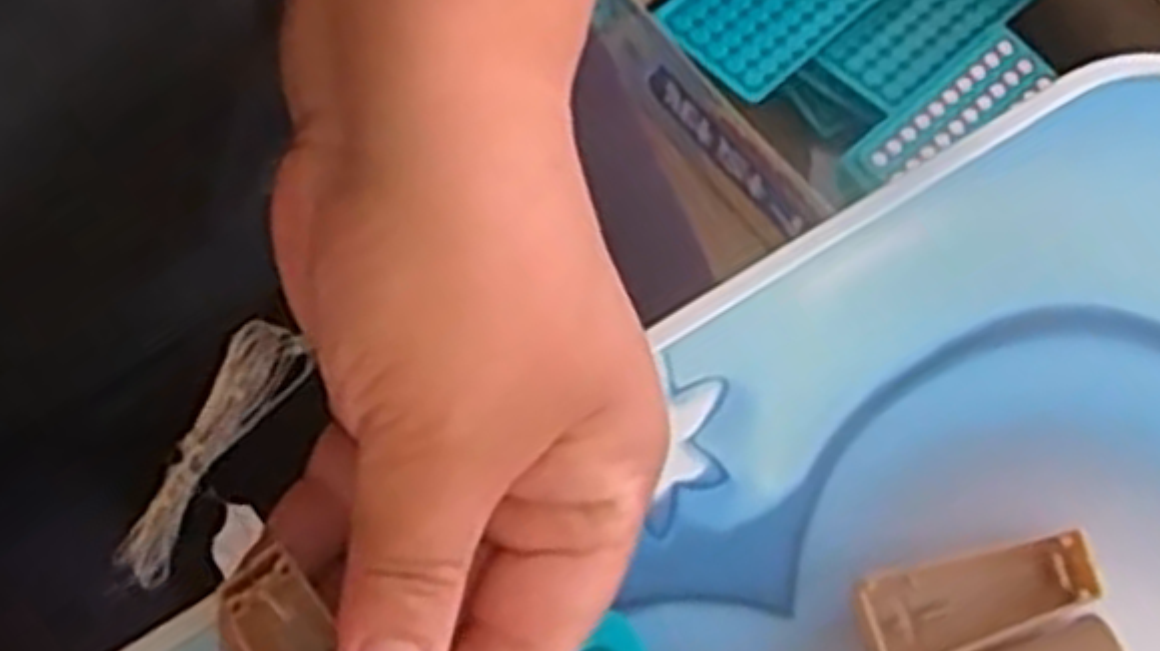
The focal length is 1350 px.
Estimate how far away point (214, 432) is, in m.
0.30
